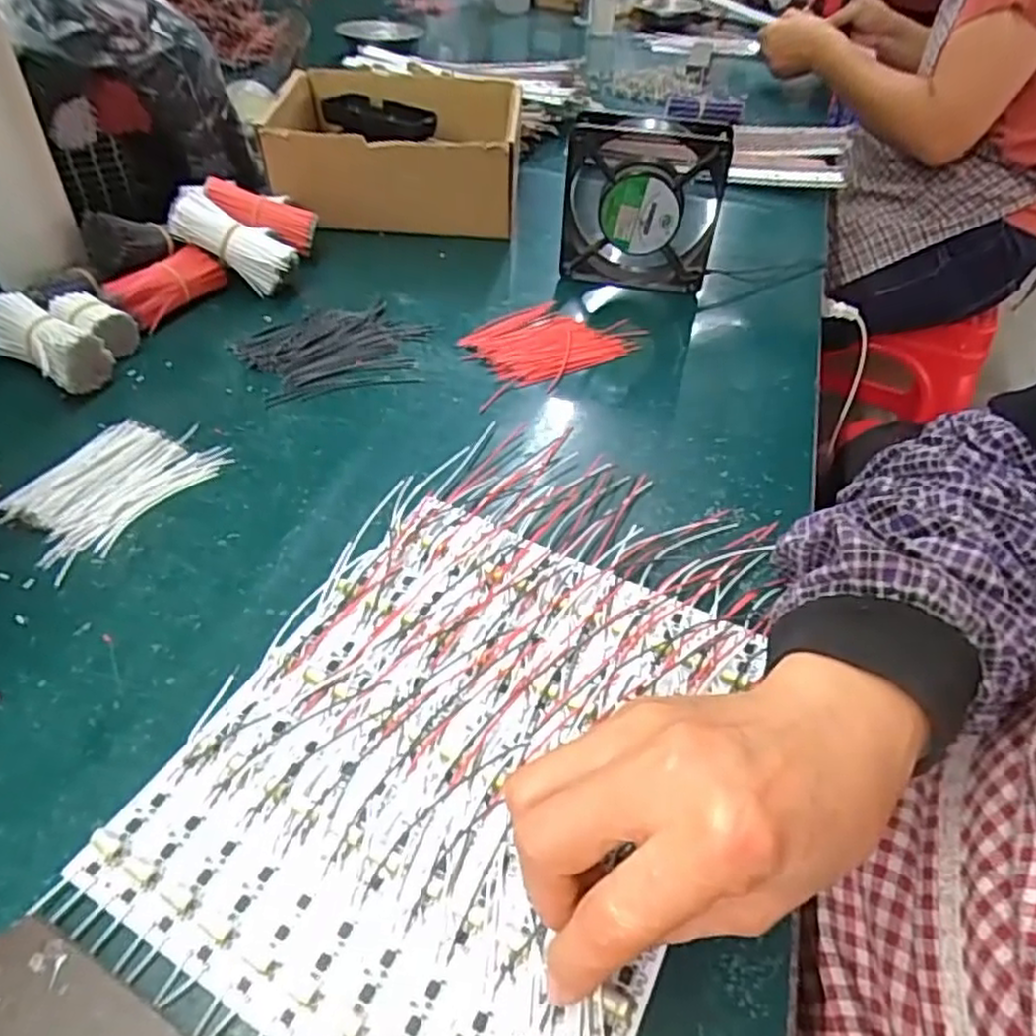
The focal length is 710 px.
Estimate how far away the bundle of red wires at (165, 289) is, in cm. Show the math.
Edge pixels: (123, 311), (212, 256)
Physical size ≈ 7.8 cm
Size in the image = √((212 − 123)² + (311 − 256)²) = 105 px
Depth = focal length × physical size / size in the image = 710 × 7.8 / 105 = 52.7 cm
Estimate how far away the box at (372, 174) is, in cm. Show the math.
Edge pixels: (258, 135), (520, 151)
Physical size ≈ 25.7 cm
Size in the image = √((520 − 258)² + (151 − 135)²) = 262 px
Depth = focal length × physical size / size in the image = 710 × 25.7 / 262 = 69.6 cm
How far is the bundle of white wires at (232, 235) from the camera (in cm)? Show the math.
Edge pixels: (173, 202), (284, 278)
Physical size ≈ 10.5 cm
Size in the image = √((284 − 173)² + (278 − 202)²) = 135 px
Depth = focal length × physical size / size in the image = 710 × 10.5 / 135 = 55.2 cm
